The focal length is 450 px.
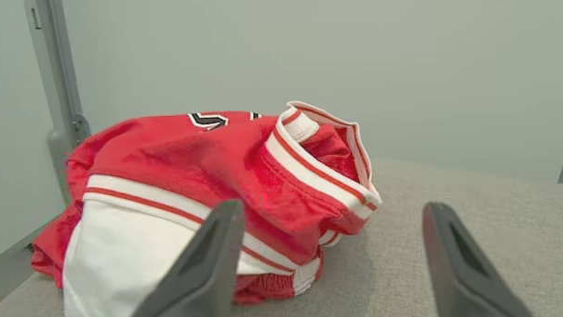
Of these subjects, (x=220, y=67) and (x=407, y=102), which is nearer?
(x=407, y=102)

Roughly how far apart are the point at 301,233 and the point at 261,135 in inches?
2.67

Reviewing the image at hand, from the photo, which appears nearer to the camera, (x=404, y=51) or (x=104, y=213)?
(x=104, y=213)

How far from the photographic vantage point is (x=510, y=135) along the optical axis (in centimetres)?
72.9

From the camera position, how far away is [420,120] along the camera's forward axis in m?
0.770

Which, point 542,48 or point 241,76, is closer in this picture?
point 542,48

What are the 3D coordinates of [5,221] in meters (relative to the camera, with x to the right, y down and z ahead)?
(-0.469, 0.109, 0.789)

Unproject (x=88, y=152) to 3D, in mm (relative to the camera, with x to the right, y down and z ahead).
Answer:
(-134, -3, 326)

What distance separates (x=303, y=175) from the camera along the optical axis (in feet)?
0.803

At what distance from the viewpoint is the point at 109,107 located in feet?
3.201

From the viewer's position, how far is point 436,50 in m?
0.721

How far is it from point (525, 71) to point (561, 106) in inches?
3.23

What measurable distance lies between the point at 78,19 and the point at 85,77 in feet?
0.376

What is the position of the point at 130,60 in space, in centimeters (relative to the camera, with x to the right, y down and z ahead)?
(-29.2, -18.9, 91.5)

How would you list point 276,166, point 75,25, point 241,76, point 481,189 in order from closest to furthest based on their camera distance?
point 276,166
point 481,189
point 241,76
point 75,25

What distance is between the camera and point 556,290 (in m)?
0.289

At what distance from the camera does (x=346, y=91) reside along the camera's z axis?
0.796 metres

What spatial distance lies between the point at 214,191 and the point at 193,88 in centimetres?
66.6

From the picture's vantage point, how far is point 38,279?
1.112ft

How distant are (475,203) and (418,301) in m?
0.159

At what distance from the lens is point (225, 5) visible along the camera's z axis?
81.2 cm

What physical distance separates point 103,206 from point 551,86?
0.686 metres

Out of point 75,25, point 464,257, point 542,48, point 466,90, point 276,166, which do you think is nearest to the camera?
point 464,257
